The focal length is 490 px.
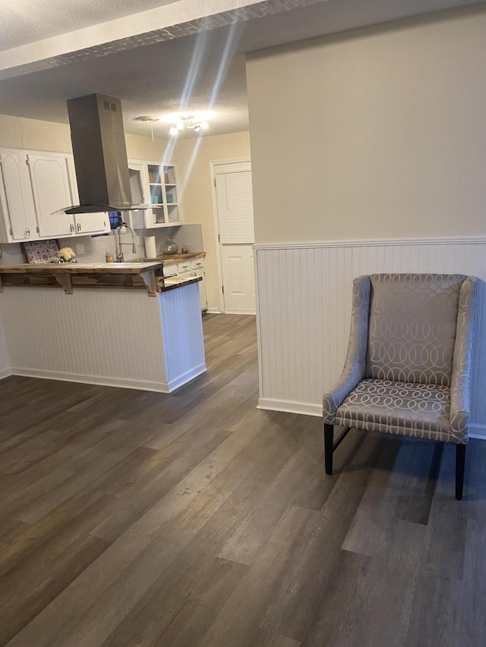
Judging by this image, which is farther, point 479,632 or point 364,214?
point 364,214

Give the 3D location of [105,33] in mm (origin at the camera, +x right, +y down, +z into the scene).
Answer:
(-743, -1572, 2650)

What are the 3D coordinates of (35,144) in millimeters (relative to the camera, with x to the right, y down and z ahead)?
(-1975, -1704, 4648)

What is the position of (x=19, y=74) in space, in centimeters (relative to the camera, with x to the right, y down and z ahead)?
(-142, -158, 310)

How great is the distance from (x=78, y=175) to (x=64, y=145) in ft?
3.29

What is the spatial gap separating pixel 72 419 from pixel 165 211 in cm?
366

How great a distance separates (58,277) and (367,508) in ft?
10.4

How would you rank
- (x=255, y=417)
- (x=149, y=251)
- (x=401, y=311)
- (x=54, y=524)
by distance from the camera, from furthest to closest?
(x=149, y=251)
(x=255, y=417)
(x=401, y=311)
(x=54, y=524)

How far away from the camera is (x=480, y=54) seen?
2605 mm

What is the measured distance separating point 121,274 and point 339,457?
225 cm

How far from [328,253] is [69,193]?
9.53ft

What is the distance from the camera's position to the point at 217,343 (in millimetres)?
5473

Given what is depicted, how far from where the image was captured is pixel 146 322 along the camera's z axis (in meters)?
4.04

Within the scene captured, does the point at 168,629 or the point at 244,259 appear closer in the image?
the point at 168,629

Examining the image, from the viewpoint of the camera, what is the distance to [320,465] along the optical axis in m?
2.80

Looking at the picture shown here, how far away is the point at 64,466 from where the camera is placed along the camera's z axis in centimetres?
298

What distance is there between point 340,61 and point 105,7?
135 cm

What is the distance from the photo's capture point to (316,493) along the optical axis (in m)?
2.53

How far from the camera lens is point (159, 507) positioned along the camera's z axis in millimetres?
2502

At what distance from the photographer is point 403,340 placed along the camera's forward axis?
9.41ft

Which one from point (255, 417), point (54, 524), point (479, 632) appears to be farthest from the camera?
point (255, 417)

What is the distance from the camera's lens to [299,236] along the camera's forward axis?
128 inches

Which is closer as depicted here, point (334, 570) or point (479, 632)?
point (479, 632)
